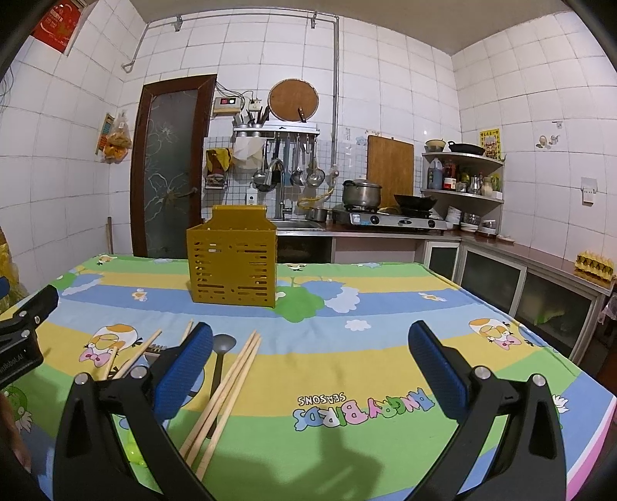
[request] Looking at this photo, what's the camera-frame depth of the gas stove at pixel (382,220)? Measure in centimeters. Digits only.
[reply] 128.9
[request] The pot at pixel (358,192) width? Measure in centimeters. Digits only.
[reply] 16.3
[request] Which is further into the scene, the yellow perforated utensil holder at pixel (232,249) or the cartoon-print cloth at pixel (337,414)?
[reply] yellow perforated utensil holder
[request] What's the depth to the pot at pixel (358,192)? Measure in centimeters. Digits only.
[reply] 135.7
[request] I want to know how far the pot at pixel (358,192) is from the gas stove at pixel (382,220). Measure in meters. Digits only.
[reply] 0.223
